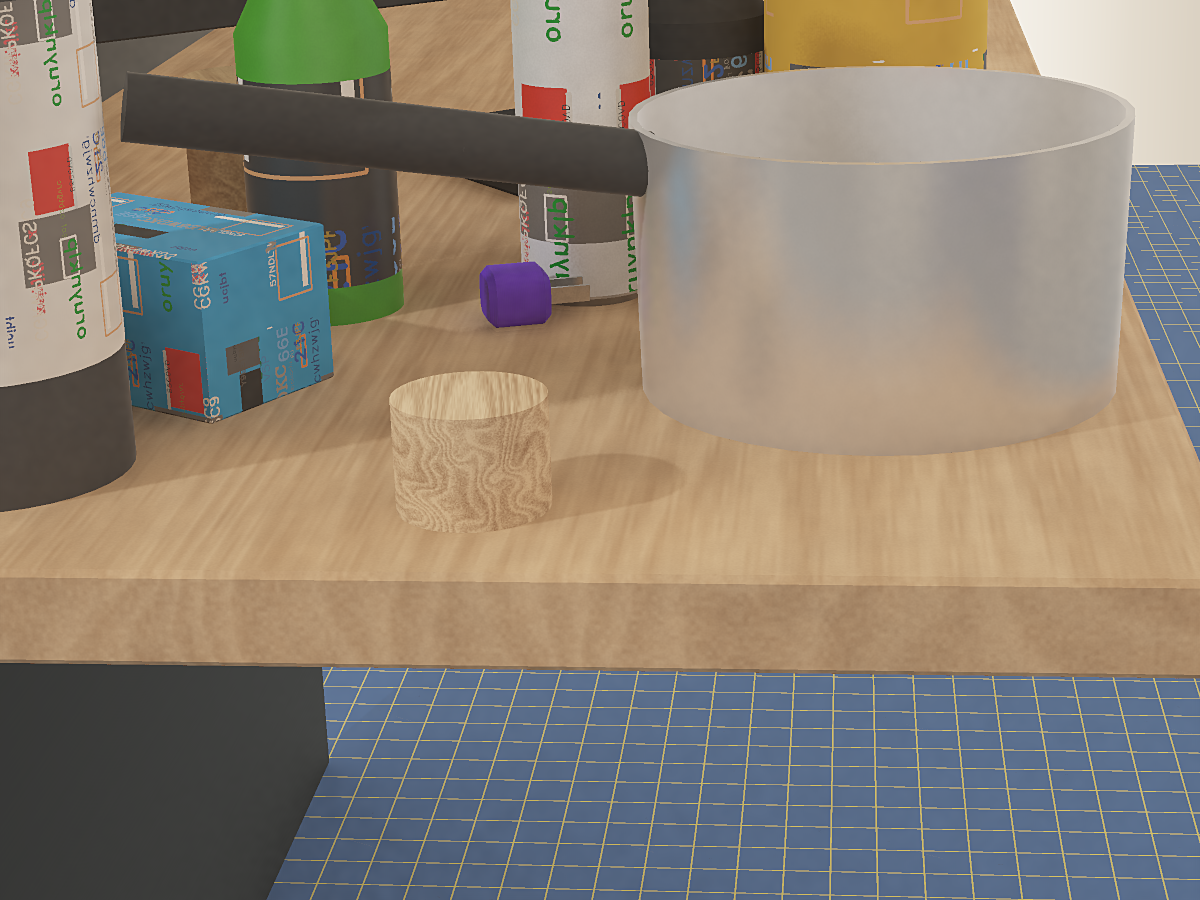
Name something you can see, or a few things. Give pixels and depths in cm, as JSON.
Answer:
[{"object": "plug", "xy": [525, 293], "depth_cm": 90.6}, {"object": "box", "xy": [219, 306], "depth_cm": 80.6}]

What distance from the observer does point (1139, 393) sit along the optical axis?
2.671 ft

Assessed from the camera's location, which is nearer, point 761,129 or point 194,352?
point 194,352

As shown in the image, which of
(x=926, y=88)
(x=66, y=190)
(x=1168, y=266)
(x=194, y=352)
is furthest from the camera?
(x=1168, y=266)

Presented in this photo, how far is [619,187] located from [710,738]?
6.317 ft

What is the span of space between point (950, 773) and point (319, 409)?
6.038 ft

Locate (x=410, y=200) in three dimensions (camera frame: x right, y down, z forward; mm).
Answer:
(-89, -117, 1123)

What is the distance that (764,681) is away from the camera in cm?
280.3

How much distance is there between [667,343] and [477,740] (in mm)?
1923

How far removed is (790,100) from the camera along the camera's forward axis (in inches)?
34.85

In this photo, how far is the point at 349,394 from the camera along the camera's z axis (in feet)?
2.758

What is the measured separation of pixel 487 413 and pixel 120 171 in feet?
1.835

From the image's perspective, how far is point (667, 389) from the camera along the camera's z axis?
80.3 cm

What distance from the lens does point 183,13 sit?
1.067m

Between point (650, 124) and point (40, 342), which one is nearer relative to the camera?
point (40, 342)

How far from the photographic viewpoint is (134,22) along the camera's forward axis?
3.462 ft

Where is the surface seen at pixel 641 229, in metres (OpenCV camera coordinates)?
(0.014, -0.074, 0.801)

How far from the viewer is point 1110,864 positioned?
237.0cm
